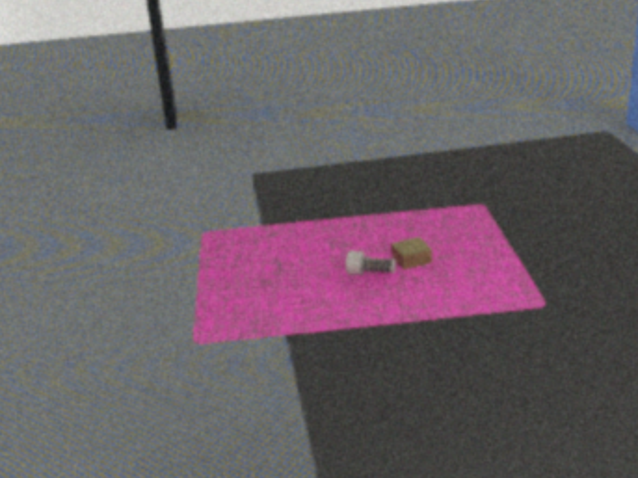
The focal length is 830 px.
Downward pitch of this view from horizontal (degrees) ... 28
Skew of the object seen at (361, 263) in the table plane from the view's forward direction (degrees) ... 73
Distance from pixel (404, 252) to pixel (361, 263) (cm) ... 6.2
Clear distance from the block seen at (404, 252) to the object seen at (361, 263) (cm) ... 1.3
